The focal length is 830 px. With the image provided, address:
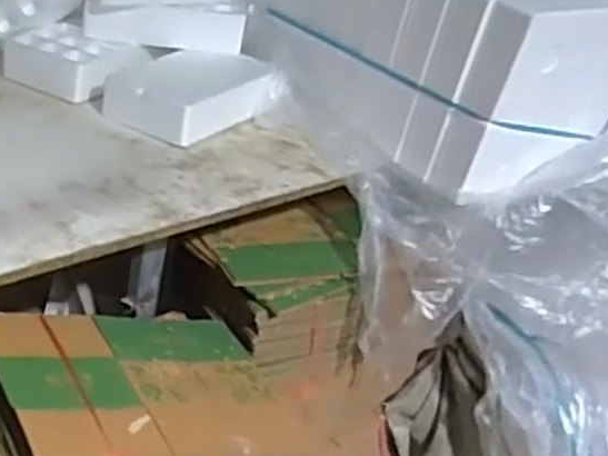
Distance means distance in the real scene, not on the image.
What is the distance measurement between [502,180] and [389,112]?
11.69 inches

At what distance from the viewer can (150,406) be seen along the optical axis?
1.130 metres

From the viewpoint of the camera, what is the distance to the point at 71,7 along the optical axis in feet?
5.428

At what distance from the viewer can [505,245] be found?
4.816 feet

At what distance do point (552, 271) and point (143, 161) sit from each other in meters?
0.694

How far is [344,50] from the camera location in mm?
1690

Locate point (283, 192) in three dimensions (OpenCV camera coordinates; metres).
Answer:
(-0.040, -0.054, 1.388)

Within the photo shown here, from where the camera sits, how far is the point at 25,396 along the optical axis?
3.260 ft

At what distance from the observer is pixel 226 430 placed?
1.140 m

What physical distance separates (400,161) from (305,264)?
26.0cm

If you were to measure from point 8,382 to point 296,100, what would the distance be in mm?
932

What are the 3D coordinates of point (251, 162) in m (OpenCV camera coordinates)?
(-0.096, -0.109, 1.459)

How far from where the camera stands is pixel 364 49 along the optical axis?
1.742 meters

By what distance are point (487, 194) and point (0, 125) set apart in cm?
80.8

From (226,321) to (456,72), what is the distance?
527 millimetres

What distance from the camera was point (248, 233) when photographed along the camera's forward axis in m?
1.500

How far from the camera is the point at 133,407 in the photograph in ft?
3.596

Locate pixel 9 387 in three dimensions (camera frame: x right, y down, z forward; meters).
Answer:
(-0.369, 0.201, 0.997)
